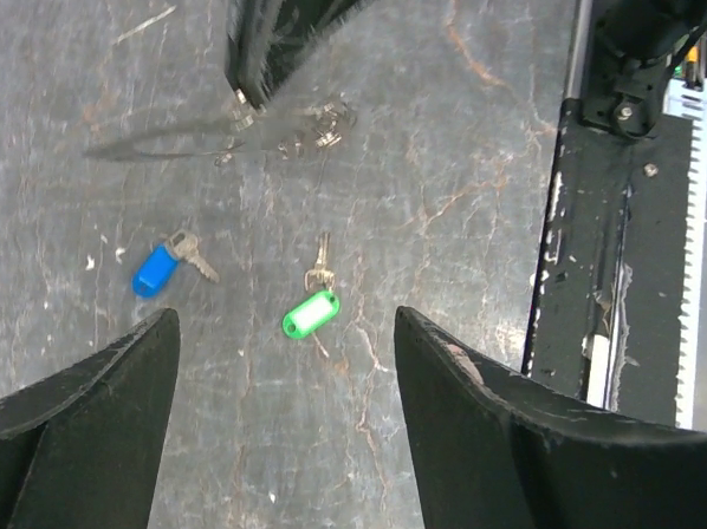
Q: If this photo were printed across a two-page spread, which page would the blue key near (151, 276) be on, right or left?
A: left
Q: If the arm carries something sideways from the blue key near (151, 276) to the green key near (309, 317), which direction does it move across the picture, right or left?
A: right
